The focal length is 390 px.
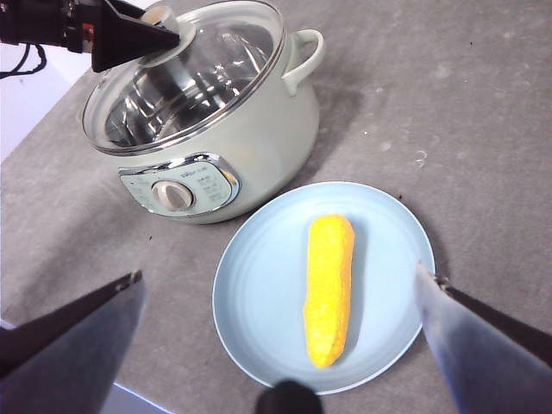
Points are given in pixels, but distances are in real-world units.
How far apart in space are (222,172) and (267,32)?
0.538 feet

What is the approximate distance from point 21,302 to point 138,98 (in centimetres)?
29.8

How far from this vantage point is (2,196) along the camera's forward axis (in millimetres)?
680

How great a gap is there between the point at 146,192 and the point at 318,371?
225mm

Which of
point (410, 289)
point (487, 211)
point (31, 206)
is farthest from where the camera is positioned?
point (31, 206)

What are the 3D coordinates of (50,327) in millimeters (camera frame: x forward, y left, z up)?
(72, 43, -22)

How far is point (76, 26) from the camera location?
33.9 cm

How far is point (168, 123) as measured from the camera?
1.637 ft

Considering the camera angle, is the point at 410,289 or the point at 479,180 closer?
the point at 410,289

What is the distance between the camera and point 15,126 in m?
1.20

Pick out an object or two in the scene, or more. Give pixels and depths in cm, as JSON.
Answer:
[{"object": "plate", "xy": [259, 285], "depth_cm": 37.7}]

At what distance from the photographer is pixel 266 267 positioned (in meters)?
0.39

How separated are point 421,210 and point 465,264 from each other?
65 millimetres

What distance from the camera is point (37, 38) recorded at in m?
0.33

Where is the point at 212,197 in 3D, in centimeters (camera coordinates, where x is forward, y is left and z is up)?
(37.2, 6.7, 0.8)

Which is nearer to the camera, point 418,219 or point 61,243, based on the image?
point 418,219

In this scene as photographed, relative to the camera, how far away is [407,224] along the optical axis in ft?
1.14

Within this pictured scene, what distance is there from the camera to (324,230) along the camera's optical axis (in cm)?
34.2
